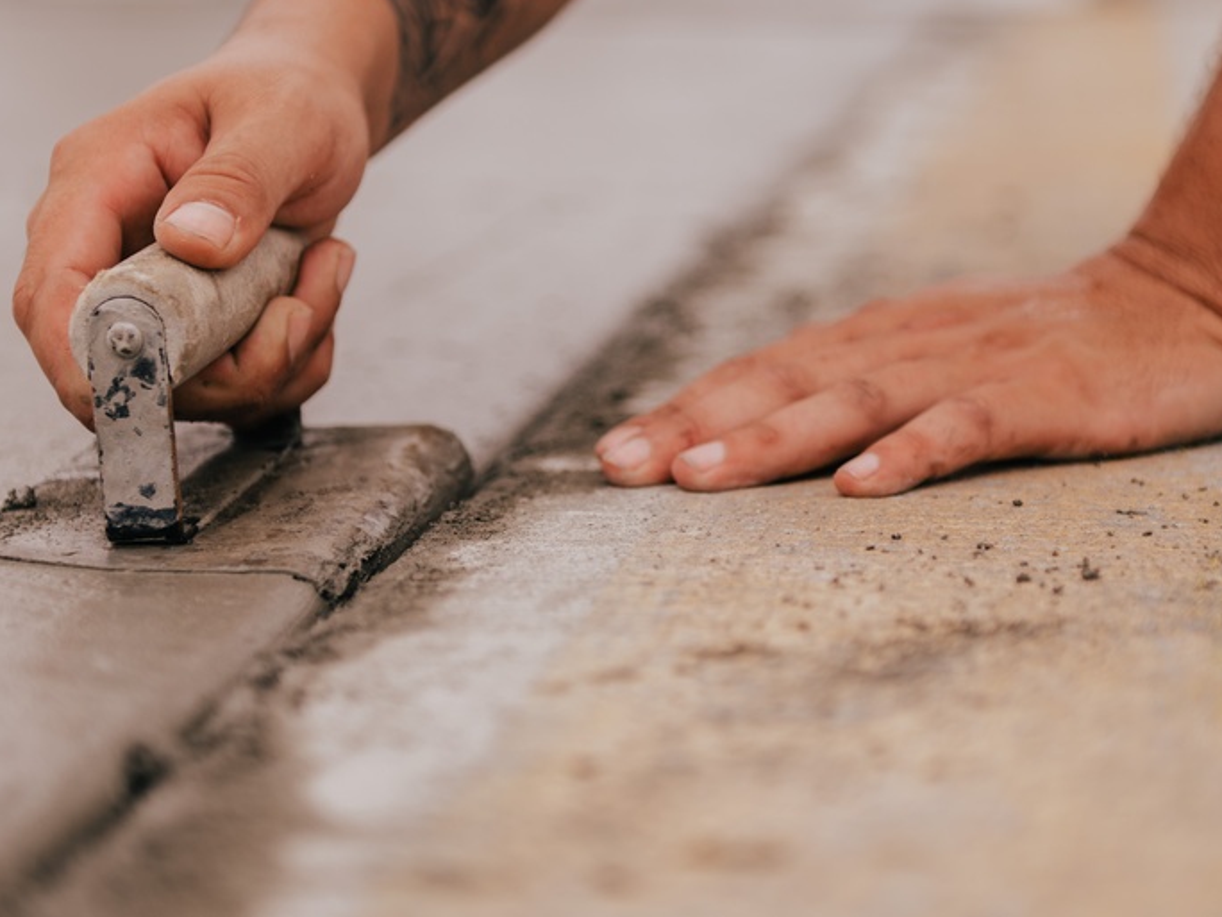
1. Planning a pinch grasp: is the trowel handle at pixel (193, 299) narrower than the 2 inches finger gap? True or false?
True.
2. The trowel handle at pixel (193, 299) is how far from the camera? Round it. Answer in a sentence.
Seen from the camera, the trowel handle at pixel (193, 299) lies at a depth of 31 inches.
